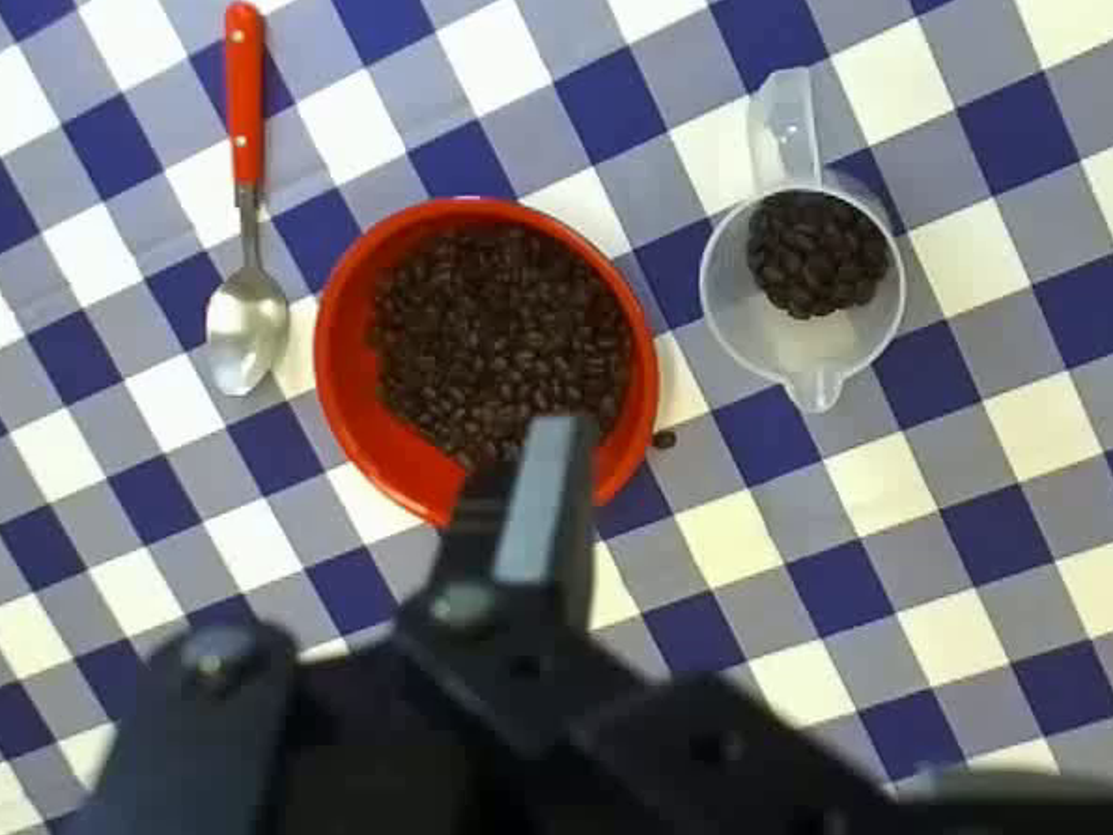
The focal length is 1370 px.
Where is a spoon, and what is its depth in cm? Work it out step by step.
Pixel: (243, 309)
Endpoints: (243, 395), (261, 20)
Apparent size = sqrt((261 - 243)**2 + (395 - 20)**2) = 375 px
Physical size ~ 18.5 cm
Distance from the camera = focal length * physical size / apparent size = 1370 * 18.5 / 375 = 67.6 cm
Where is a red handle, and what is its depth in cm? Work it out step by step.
Pixel: (243, 25)
Endpoints: (243, 2), (243, 185)
Apparent size = 185 - 2 = 183 px
Physical size ~ 8.7 cm
Distance from the camera = focal length * physical size / apparent size = 1370 * 8.7 / 183 = 65.1 cm
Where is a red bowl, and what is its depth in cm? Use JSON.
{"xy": [393, 454], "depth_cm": 65.7}
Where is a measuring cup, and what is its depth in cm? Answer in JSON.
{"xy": [800, 352], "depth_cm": 60.9}
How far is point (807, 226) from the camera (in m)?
0.61
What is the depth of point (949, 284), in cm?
62.1
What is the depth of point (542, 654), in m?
0.11
